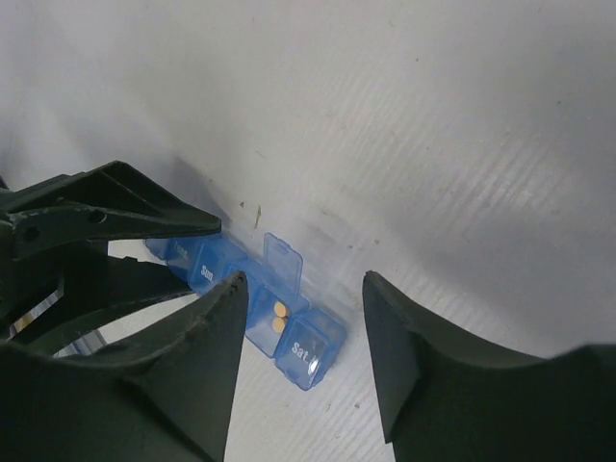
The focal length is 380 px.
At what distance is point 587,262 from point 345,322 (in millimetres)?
122

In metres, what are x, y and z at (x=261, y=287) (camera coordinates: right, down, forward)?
(-0.030, 0.033, 0.234)

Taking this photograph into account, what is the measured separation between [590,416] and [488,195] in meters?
0.15

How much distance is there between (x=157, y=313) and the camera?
325 millimetres

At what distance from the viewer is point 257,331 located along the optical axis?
9.28 inches

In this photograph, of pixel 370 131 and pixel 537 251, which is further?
pixel 370 131

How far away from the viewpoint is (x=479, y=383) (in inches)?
2.28

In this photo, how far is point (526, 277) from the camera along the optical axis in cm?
16.4

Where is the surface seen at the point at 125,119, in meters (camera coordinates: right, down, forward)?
(-0.163, -0.101, 0.329)

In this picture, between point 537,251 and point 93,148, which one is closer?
point 537,251

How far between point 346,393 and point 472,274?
0.10 meters

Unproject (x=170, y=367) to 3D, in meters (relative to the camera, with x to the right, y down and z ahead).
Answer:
(-0.028, 0.027, 0.074)

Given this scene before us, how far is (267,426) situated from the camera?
26.4 centimetres

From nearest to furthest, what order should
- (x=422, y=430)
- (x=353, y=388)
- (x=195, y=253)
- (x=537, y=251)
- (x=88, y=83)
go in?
(x=422, y=430) → (x=537, y=251) → (x=353, y=388) → (x=195, y=253) → (x=88, y=83)

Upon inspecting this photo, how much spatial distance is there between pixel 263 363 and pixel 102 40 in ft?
1.05

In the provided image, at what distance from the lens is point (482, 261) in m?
0.17

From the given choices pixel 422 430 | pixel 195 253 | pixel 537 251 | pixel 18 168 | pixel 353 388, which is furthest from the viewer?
pixel 18 168

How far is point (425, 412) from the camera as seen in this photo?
3.16 inches

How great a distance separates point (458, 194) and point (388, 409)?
107 millimetres

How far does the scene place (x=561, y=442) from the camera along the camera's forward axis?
0.04 metres

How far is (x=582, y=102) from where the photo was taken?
147 mm

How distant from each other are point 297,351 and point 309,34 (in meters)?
0.18

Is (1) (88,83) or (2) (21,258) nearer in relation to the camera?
(2) (21,258)
